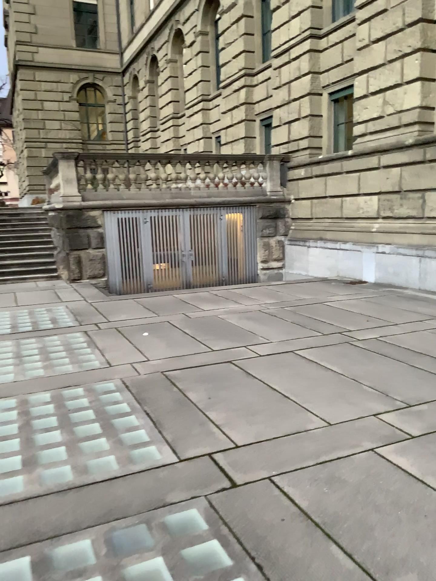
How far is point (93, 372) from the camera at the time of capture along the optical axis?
4609 millimetres

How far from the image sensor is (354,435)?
126 inches

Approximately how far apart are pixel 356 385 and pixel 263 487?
1.75 metres

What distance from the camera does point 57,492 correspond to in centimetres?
265

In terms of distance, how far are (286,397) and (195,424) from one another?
855mm

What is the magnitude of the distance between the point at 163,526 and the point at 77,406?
171 cm

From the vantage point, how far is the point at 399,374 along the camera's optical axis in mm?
4324

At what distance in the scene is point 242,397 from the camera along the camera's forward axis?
3953 mm

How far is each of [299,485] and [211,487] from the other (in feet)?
1.60

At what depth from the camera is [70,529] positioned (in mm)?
2344

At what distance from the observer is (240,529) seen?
2301mm

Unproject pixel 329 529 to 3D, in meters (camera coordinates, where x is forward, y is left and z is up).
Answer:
(2.29, -0.53, -1.16)

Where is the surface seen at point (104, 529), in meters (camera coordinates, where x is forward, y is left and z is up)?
(2.34, 0.55, -1.19)

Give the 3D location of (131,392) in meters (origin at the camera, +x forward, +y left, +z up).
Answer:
(4.09, 0.72, -0.92)

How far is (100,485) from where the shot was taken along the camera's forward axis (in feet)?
8.92

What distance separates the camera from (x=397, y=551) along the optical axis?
2131mm
